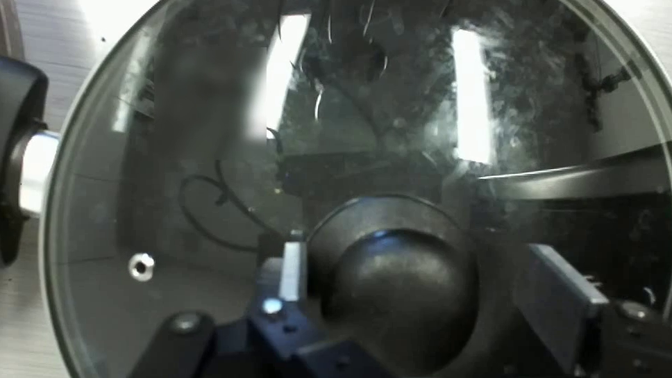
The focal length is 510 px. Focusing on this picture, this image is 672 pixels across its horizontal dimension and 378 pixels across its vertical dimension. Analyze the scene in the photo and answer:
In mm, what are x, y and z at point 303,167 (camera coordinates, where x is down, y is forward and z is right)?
(-7, 166, -11)

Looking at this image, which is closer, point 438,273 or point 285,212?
point 438,273

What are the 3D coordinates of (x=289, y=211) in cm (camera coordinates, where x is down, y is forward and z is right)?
(0.7, 16.6, -1.5)

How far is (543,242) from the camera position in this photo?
0.577 ft

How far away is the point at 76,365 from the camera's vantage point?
18.4 cm

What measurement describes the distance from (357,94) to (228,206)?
0.184ft

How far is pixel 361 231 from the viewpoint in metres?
0.15

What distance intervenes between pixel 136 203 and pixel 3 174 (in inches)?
2.27

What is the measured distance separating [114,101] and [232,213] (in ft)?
0.18

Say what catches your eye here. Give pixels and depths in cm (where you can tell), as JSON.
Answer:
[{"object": "glass lid", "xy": [207, 192]}, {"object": "dark knob", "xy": [398, 296], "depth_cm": 14.3}]

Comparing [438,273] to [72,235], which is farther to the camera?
[72,235]

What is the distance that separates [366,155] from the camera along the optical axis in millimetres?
166

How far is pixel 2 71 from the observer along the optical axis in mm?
184

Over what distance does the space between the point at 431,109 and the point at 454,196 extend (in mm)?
29

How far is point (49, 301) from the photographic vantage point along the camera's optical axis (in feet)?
0.59

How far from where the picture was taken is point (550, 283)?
0.478 ft

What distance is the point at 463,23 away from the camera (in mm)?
170

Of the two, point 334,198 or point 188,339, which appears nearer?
point 188,339
